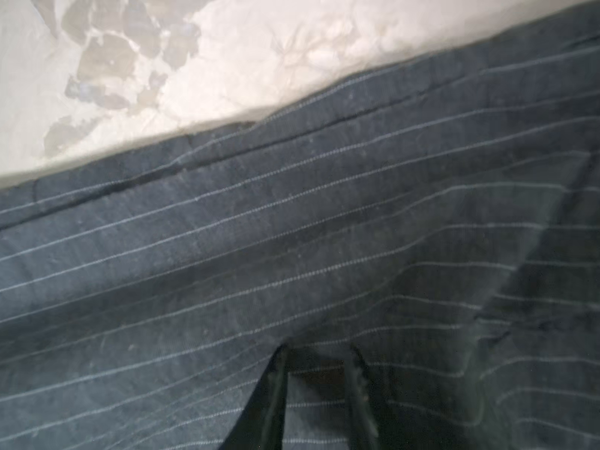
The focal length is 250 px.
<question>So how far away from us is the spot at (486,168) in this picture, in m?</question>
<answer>Around 0.084 m</answer>
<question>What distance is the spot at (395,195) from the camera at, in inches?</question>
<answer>Around 3.6 in</answer>
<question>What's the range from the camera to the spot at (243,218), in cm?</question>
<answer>Around 10.1 cm</answer>
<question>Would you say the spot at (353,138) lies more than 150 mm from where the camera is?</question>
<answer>No</answer>
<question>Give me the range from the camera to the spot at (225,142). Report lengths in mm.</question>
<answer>Around 99 mm</answer>
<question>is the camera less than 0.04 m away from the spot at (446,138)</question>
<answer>No</answer>
